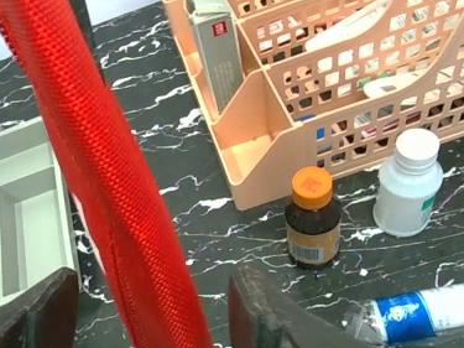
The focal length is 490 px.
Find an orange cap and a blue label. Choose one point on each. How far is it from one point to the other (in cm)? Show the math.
Orange cap: pixel (311, 185), depth ≈ 35.4 cm
Blue label: pixel (405, 313), depth ≈ 35.6 cm
Difference across the image ≈ 11.8 cm
Depth difference = 35.6 − 35.4 = 0.2 cm
Straight-line distance = √(difference across the image² + depth difference²) = √(11.8² + 0.2²) = 11.8 cm
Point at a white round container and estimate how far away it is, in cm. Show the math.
Position in the image: (410, 175)
Opposite edges: (379, 171), (436, 191)
Span in the image = √((436 − 379)² + (191 − 171)²) = 60 px
Actual span ≈ 4.4 cm
Distance from the camera = focal length × actual span ÷ span in the image = 490 × 4.4 ÷ 60 = 35.9 cm
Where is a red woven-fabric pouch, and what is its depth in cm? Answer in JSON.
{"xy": [97, 150], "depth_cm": 10.4}
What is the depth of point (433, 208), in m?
0.427
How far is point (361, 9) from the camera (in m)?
0.513
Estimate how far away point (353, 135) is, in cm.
43.1
